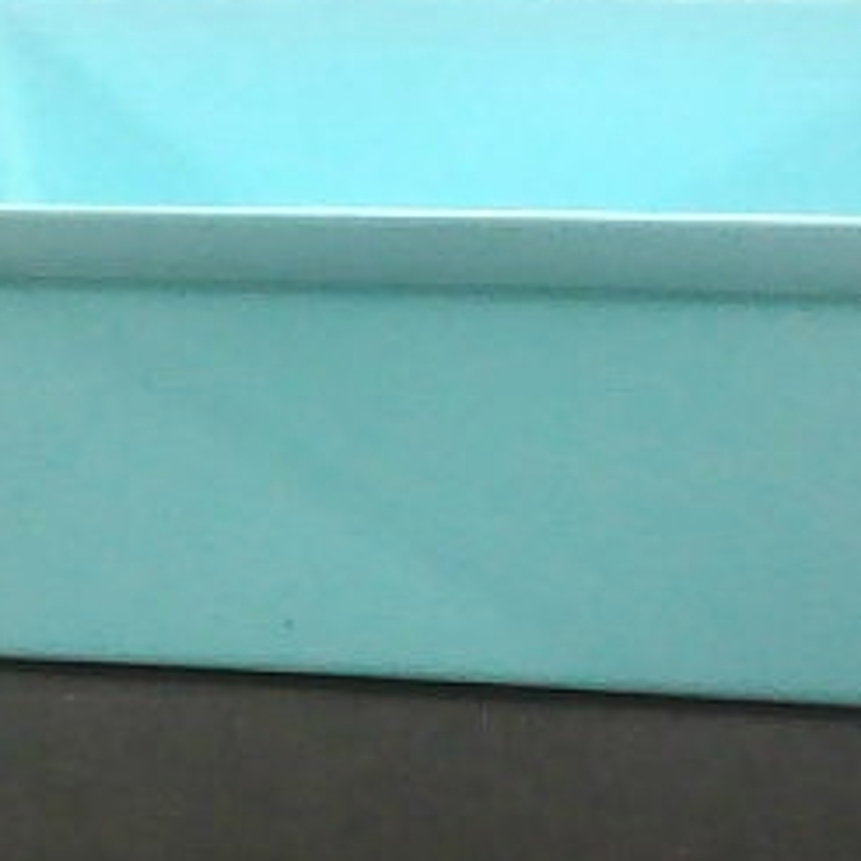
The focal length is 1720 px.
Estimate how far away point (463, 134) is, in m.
0.524
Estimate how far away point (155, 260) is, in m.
0.308
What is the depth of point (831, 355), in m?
0.301
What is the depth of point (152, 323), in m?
0.318
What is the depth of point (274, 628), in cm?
34.3
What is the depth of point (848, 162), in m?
0.512
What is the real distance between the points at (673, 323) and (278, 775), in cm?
11.1
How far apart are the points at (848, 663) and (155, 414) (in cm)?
14.0
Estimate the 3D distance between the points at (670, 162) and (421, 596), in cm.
23.3
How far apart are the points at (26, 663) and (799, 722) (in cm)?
15.4
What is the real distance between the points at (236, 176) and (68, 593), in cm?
22.9
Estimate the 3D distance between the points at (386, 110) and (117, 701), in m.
0.245
